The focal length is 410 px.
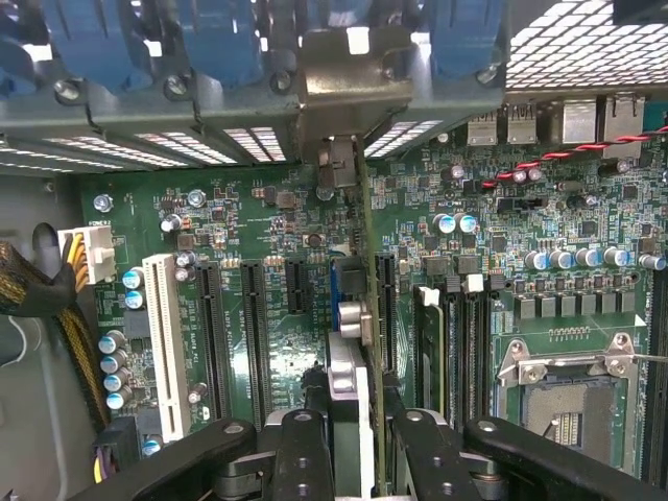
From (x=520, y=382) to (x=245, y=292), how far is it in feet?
0.470

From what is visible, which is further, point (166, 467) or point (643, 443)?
point (643, 443)

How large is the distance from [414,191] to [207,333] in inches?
4.70

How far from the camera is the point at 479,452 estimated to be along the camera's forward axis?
10.2cm

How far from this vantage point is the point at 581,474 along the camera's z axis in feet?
0.280

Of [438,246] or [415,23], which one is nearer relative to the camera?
[415,23]

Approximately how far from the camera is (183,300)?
0.194 metres

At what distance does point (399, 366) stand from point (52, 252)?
16.6 cm

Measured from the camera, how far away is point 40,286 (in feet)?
0.428

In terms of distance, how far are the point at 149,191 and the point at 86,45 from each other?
130mm

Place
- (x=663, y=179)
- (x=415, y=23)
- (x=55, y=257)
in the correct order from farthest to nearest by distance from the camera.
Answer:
(x=663, y=179) > (x=55, y=257) > (x=415, y=23)

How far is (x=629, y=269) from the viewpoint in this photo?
20.6 centimetres

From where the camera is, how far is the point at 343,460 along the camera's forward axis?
12.6cm

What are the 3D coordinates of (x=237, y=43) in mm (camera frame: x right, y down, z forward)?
(-16, -35, 68)

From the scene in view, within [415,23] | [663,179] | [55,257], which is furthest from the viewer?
[663,179]

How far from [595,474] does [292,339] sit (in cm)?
13.6

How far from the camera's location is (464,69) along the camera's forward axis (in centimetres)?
7.6

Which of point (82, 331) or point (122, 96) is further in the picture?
point (82, 331)

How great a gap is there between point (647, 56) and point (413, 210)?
0.327ft

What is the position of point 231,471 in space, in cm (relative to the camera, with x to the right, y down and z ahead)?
(-2.4, 5.2, 9.8)

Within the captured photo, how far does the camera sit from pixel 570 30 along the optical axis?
0.100 m

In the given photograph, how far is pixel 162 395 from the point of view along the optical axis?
7.33 inches

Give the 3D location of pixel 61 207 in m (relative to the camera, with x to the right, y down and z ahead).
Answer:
(-0.122, -0.022, 0.182)
